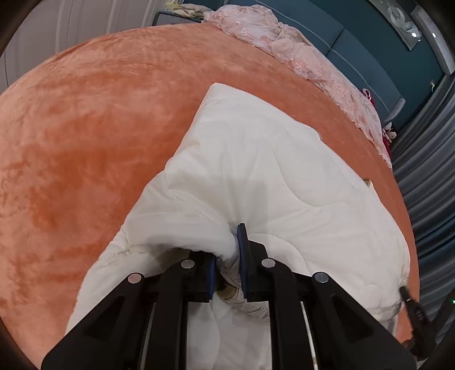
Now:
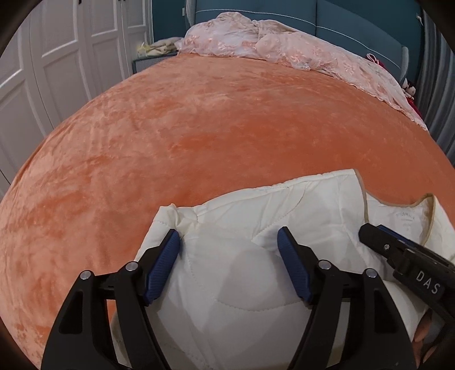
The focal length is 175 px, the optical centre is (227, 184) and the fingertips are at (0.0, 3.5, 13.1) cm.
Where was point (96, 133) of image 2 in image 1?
[148, 51]
